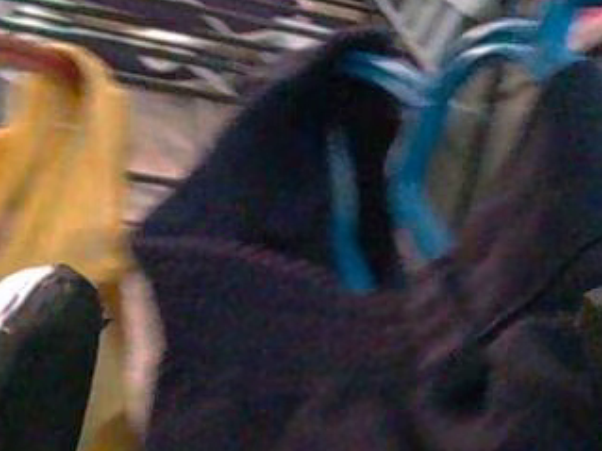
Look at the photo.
Input: What distance separates the spot at pixel (295,357) from the camera? Measure in m. Just the number.
Output: 0.181
Input: Measure how far the spot at pixel (310,368) and the spot at pixel (295,357) are from each other. Measure in m. Just the number.
Output: 0.004
Input: Tell me the distance from the viewpoint to the spot at pixel (327,378). Measure in m. Just the number.
Output: 0.179
Input: please estimate depth for the spot at pixel (231,336)
Measure in m. Just the number.
Output: 0.183
Input: How far is the spot at pixel (310,368) from me, looking through this camera? Measure in m. Just the number.
Output: 0.179
Input: Give me the direct distance from the spot at pixel (231,336) to the spot at pixel (327,378). Measure in m. Just the number.
Output: 0.025
